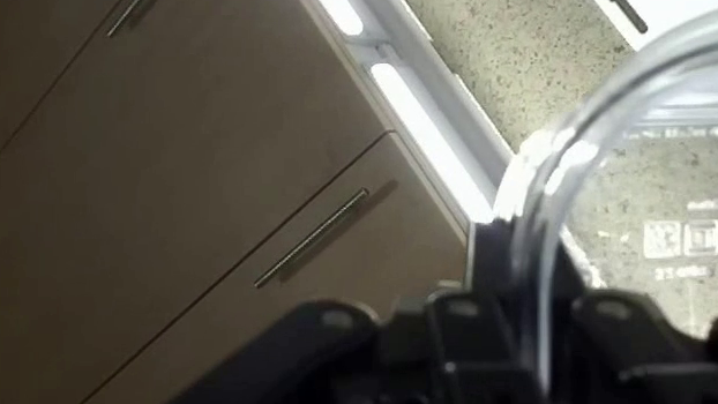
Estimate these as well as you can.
Tell me how far into the scene the spot at (46,2) sits, measured from the camera. A rough figure will do.
Approximately 1.14 m

Give me the range from the camera to the spot at (538,91). A rough figure will do.
Approximately 1.17 m

Taking depth into account, what's the distance between the spot at (538,91) and the spot at (439,129)? A rough figure will do.
Approximately 0.16 m

